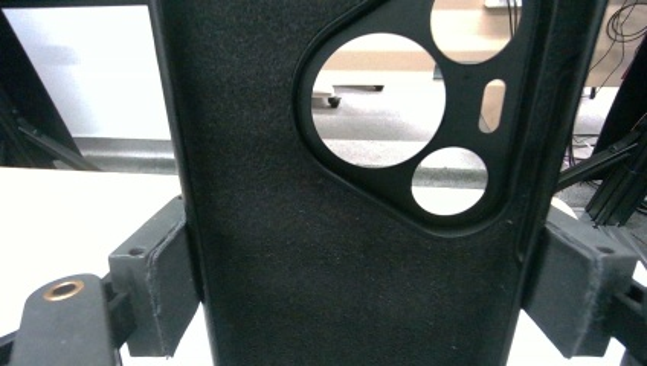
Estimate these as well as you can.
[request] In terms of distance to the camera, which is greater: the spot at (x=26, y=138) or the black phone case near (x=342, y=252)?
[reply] the spot at (x=26, y=138)
